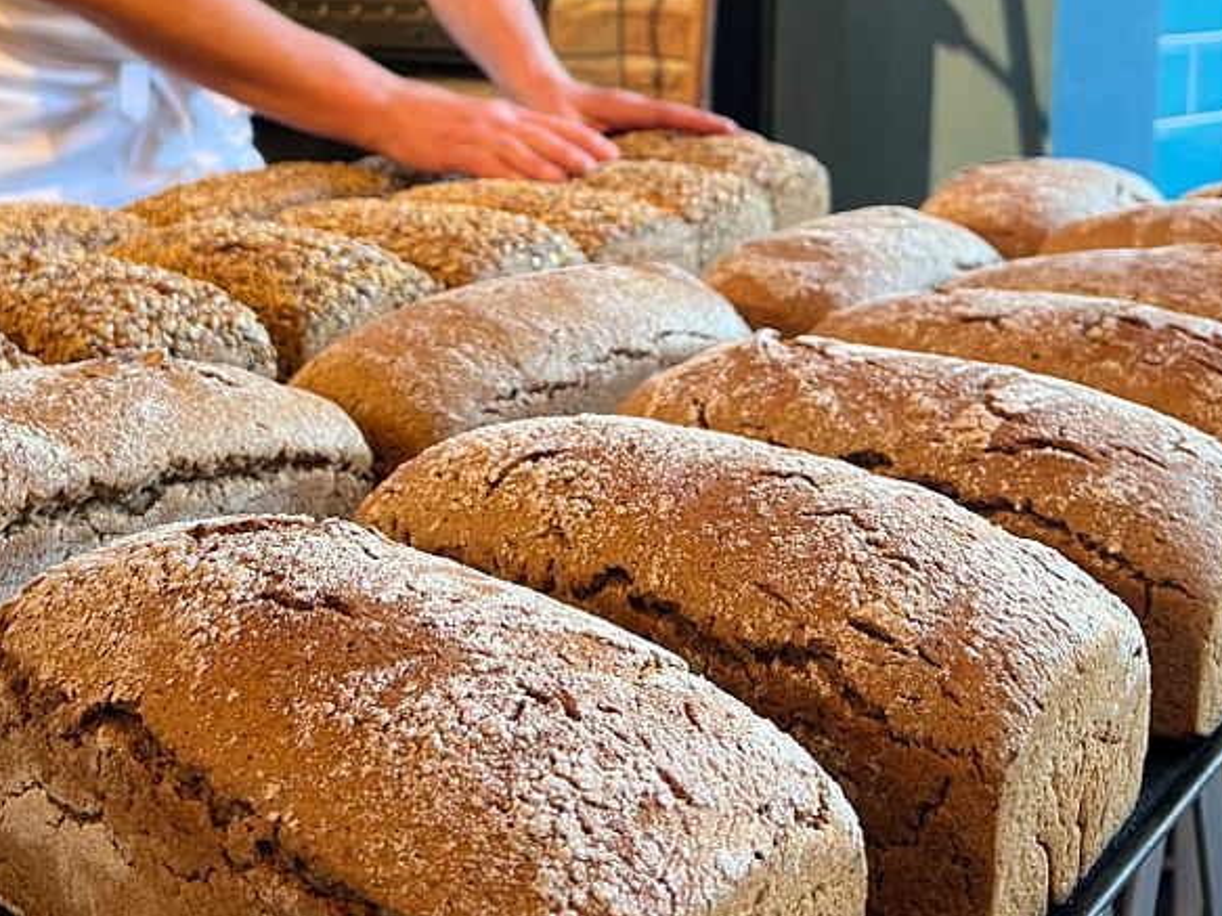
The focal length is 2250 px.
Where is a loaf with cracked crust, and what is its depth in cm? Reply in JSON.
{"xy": [833, 642], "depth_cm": 67.6}
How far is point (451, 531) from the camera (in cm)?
74.7
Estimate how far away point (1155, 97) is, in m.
1.909
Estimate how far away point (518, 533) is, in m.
0.735
